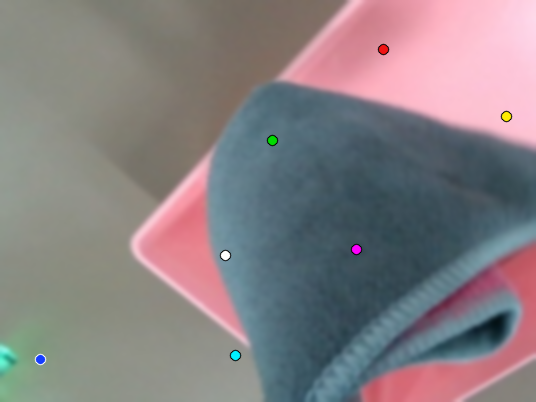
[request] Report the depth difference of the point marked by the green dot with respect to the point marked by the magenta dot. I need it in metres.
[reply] Behind the point marked by the magenta dot, at a greater camera distance, sits the point marked by the green dot, by 0.041 m.
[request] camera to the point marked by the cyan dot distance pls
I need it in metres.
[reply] The point marked by the cyan dot has a depth from the camera of 0.544 m.
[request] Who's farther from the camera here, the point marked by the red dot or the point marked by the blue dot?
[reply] Between the point marked by the red dot and the point marked by the blue dot, the more distant from the lens is the point marked by the blue dot.
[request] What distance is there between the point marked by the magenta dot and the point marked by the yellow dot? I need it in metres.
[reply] The distance separating the point marked by the magenta dot and the point marked by the yellow dot is roughly 0.295 m.
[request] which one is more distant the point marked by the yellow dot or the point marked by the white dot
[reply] Looking at the point marked by the yellow dot and the point marked by the white dot, the one further back is the point marked by the yellow dot.
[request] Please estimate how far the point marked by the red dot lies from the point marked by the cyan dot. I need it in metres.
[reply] Measured point to point, the point marked by the red dot and the point marked by the cyan dot are 0.325 m apart.
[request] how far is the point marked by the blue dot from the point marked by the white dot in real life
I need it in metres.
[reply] The straight-line distance between the point marked by the white dot and the point marked by the blue dot is 0.525 m.
